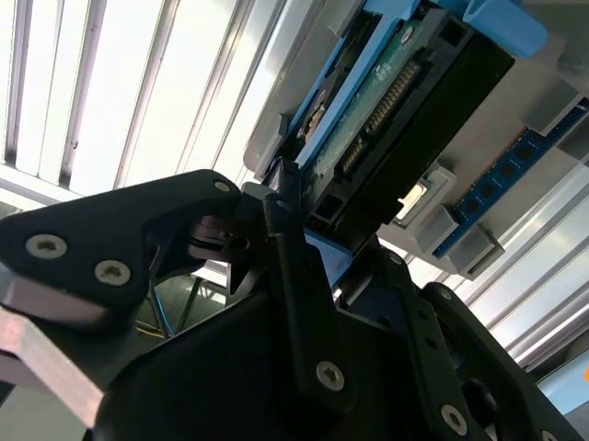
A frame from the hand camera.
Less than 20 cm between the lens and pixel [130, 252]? yes
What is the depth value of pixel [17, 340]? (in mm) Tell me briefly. Pixel [17, 340] is at a depth of 64 mm.
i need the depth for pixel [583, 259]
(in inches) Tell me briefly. In this image, the depth of pixel [583, 259] is roughly 12.2 in.
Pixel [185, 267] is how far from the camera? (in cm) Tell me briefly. Seen from the camera, pixel [185, 267] lies at a depth of 10.3 cm.
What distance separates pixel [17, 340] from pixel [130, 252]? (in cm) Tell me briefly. The straight-line distance between pixel [17, 340] and pixel [130, 252] is 2.4 cm.
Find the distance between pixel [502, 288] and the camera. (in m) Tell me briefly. Pixel [502, 288] sits 0.330 m from the camera.
